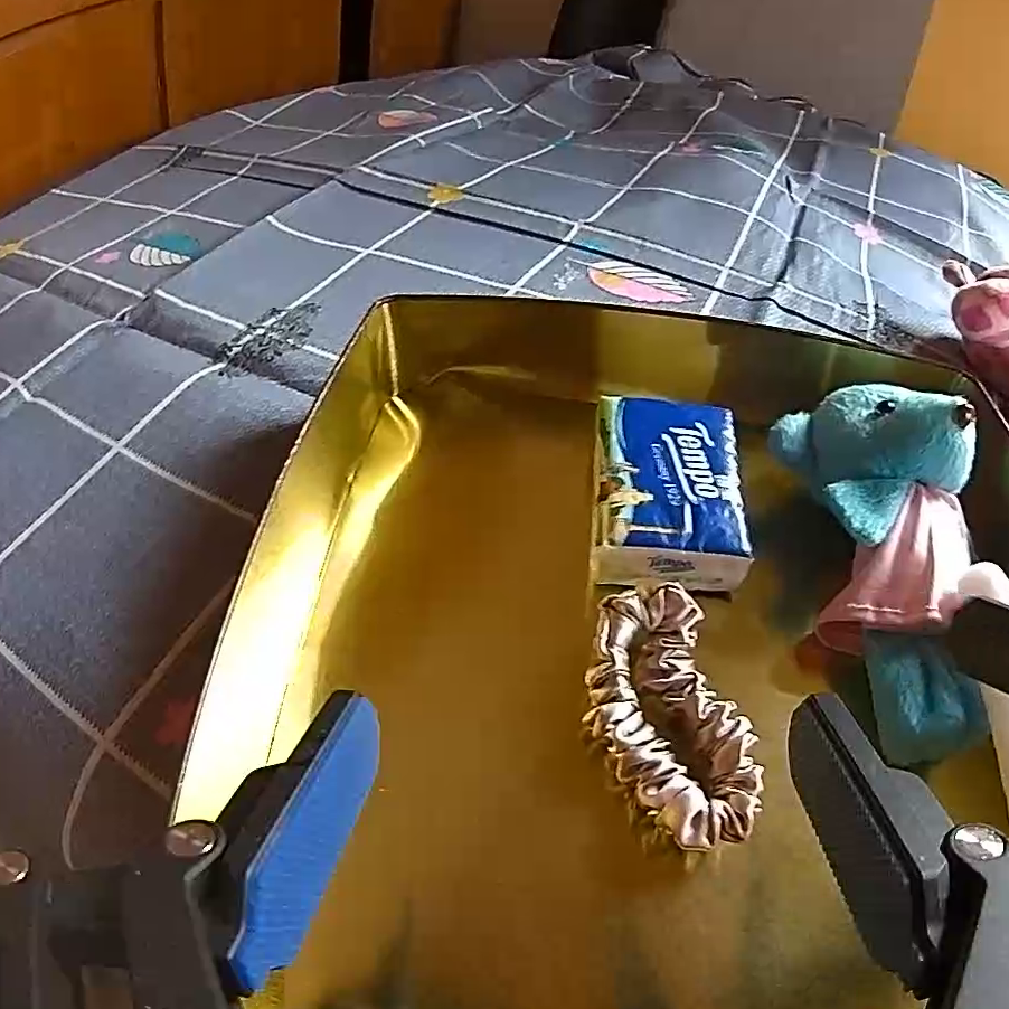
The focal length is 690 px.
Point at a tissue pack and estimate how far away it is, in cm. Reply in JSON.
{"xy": [669, 508], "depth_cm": 22.9}
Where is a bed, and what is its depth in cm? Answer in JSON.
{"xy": [63, 407], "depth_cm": 27.0}
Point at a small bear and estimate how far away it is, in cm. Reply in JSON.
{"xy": [896, 508], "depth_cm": 22.3}
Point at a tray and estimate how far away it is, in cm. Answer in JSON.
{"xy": [320, 519], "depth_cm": 22.9}
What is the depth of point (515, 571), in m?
0.25
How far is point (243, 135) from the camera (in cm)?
54.1
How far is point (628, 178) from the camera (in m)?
0.53
